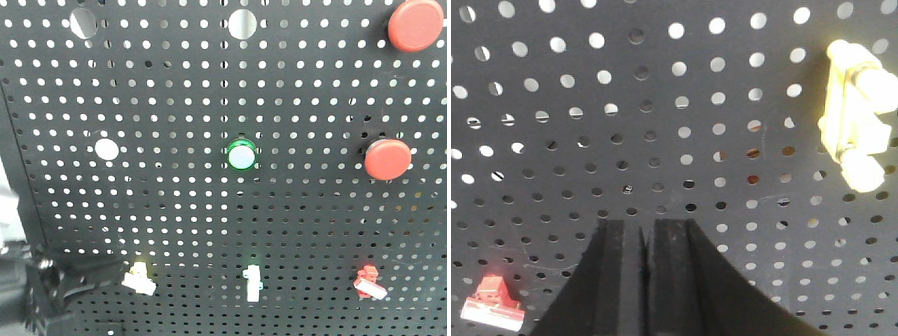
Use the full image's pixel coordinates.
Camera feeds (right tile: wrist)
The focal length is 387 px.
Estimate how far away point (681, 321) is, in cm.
7.3
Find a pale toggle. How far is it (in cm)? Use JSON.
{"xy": [859, 118], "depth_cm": 13.6}
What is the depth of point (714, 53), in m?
0.156
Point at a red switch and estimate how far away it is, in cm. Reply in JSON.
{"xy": [492, 302], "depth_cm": 22.8}
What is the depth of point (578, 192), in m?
0.198
